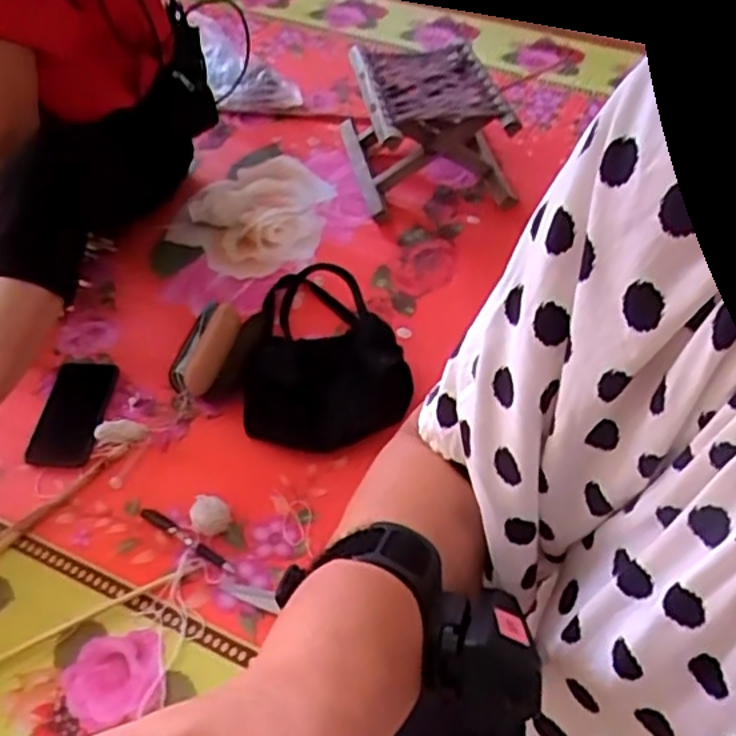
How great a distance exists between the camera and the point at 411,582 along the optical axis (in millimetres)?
297

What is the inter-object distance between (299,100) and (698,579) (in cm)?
148.6

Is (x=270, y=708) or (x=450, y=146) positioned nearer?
(x=270, y=708)

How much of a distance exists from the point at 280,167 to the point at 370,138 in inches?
6.79

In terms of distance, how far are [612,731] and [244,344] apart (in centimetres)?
79.8

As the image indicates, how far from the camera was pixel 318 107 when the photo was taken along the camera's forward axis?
1567mm

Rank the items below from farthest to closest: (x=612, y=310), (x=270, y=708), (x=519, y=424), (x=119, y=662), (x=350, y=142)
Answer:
(x=350, y=142)
(x=119, y=662)
(x=519, y=424)
(x=612, y=310)
(x=270, y=708)

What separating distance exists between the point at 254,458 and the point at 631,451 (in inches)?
28.06

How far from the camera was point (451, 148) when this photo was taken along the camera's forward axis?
130.1 centimetres

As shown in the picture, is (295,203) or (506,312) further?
(295,203)

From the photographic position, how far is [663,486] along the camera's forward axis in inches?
11.16

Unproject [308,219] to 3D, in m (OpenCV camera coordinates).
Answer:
(-0.098, -0.246, 1.260)

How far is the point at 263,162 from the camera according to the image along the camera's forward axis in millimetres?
1359

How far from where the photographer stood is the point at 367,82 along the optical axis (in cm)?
132.5

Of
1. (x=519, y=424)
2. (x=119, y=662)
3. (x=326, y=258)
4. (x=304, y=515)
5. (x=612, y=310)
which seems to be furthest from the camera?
(x=326, y=258)

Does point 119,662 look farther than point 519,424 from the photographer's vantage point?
Yes

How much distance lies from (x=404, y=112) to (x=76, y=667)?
0.94 metres

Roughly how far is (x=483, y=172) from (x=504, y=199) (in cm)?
6.7

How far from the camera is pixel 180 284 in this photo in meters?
1.15

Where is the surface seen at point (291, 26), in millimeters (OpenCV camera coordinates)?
(-178, -794, 1772)

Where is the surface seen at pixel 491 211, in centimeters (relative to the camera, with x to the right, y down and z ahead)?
(21.1, -26.8, 130.3)

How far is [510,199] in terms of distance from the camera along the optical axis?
1.34 metres

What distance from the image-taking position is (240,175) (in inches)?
51.60
